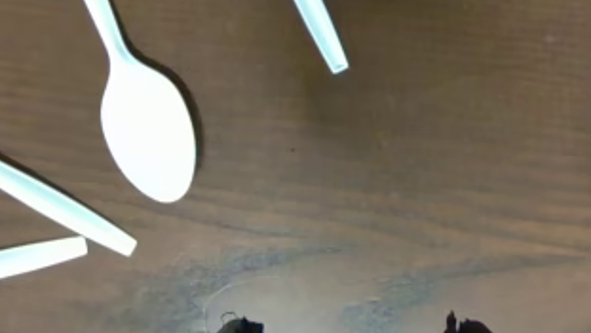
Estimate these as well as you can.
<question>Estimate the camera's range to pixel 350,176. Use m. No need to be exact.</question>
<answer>0.28 m</answer>
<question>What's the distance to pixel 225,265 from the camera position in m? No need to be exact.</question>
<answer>0.29 m</answer>
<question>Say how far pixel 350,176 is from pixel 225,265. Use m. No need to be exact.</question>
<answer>0.07 m</answer>
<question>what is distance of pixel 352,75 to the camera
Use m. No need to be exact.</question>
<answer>0.28 m</answer>
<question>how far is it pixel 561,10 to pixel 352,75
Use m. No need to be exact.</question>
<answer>0.10 m</answer>
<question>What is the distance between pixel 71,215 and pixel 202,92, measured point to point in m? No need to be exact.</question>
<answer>0.08 m</answer>
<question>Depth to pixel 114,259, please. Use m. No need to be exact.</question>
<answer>0.29 m</answer>
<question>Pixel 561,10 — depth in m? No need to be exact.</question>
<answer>0.28 m</answer>
